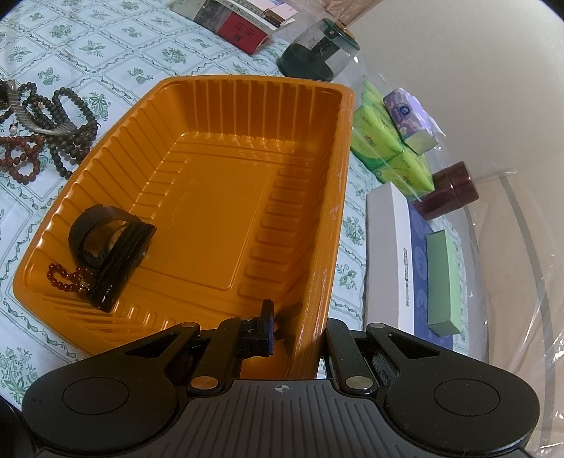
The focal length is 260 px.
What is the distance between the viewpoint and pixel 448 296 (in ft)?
1.22

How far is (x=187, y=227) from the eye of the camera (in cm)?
20.6

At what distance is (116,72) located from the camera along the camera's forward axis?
0.24 metres

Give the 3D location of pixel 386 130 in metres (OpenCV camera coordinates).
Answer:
(0.207, -0.224, 0.456)

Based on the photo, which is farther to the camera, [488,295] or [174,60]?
[488,295]

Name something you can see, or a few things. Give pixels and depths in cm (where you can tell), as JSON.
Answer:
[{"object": "black bangle-like band", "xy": [102, 229]}, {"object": "reddish bead bracelet", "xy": [21, 155]}, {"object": "orange tray", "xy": [219, 197], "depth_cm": 22.1}]

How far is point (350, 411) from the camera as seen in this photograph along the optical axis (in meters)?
0.05

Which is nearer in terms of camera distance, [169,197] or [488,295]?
[169,197]

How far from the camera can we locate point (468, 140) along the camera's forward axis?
3.769 ft

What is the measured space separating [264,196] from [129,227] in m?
0.11

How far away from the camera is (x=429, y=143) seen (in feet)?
1.62

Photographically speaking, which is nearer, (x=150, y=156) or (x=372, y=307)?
(x=150, y=156)

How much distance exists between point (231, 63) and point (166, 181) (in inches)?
11.56

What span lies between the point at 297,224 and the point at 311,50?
448 mm

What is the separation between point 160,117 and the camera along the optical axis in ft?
0.75

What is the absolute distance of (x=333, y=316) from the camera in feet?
1.05

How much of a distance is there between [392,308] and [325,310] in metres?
0.26

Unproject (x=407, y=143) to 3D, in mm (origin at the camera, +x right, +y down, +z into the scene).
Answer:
(270, -217, 490)
